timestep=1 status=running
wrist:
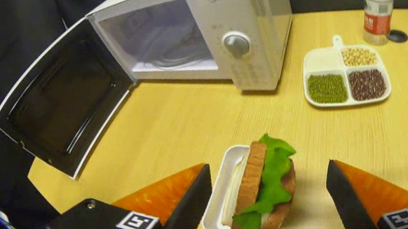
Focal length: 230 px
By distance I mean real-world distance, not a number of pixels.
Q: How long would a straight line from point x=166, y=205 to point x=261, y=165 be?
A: 11.1 centimeters
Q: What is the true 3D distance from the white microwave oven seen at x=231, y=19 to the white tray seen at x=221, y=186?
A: 27.4 centimeters
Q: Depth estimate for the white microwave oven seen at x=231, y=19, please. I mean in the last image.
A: 28.7 centimeters
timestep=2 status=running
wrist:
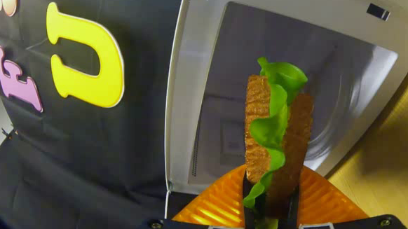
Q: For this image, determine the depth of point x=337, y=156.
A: 28.2 centimeters
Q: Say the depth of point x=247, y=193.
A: 10.8 centimeters
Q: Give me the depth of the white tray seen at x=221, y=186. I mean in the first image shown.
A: 31.8 centimeters
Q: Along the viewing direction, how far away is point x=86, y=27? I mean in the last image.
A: 48.3 centimeters
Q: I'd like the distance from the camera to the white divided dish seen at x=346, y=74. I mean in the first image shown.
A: 33.5 centimeters
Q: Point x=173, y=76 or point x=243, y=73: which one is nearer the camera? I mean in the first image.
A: point x=243, y=73
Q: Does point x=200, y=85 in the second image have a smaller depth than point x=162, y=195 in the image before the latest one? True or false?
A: false
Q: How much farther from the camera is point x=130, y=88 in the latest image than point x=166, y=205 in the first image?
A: 48.0 centimeters
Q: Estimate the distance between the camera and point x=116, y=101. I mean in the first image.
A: 59.0 centimeters
